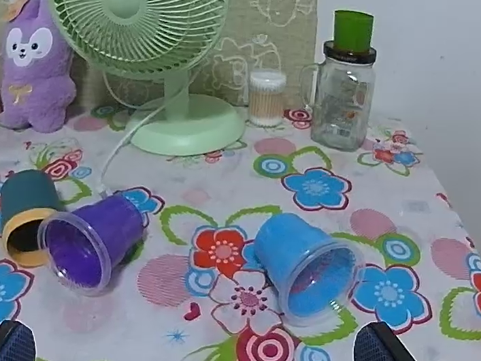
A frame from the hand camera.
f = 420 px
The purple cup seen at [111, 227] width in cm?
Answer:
approx. 7.0 cm
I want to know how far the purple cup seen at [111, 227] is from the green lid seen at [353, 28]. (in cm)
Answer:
approx. 38.3 cm
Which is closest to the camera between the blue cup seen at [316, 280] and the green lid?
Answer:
the blue cup
